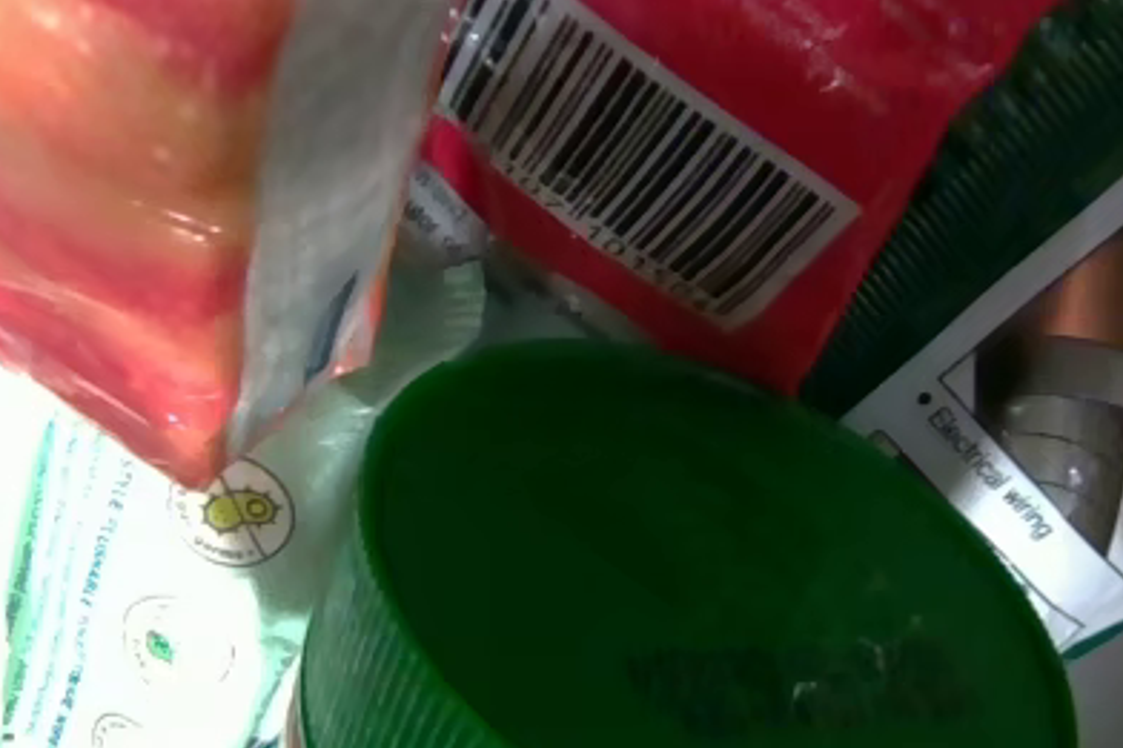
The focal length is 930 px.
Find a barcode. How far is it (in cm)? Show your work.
Pixel: (694, 204)
Opposite edges: (573, 230), (680, 81)
Size in the image = sqrt((680 - 573)^2 + (230 - 81)^2) = 183 px
Physical size: about 1.6 cm
Depth = focal length * physical size / size in the image = 930 * 1.6 / 183 = 8.1 cm
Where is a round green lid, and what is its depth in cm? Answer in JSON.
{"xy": [688, 720], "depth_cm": 6.4}
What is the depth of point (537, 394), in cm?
8.3
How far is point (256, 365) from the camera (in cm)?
6.8
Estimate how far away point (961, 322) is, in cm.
10.7
